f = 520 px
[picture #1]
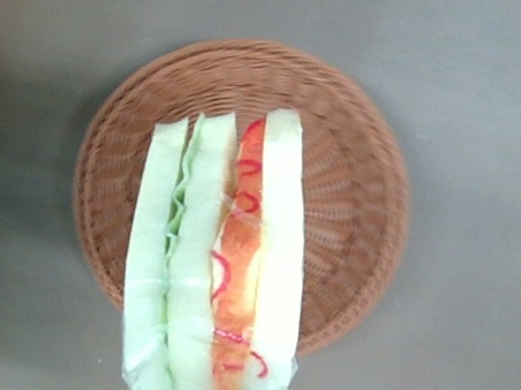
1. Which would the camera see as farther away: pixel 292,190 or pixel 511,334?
Pixel 511,334
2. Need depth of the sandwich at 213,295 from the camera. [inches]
~5.1 inches
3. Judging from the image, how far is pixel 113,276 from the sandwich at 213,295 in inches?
~15.2 inches
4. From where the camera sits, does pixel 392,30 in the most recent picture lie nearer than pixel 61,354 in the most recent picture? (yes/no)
Yes
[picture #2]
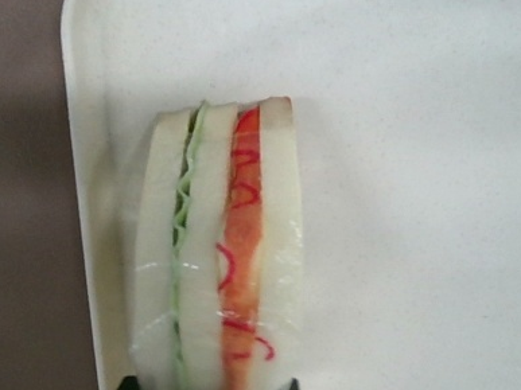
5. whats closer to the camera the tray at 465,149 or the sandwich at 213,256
The sandwich
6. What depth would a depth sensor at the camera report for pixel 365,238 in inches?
~8.2 inches
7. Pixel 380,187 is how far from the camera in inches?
~8.1 inches
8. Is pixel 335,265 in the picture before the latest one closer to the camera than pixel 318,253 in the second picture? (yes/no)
No
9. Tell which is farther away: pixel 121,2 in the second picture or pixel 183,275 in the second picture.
Pixel 121,2 in the second picture
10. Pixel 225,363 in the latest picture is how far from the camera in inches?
~4.9 inches
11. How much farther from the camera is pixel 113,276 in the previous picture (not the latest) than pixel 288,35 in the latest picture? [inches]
11.9 inches
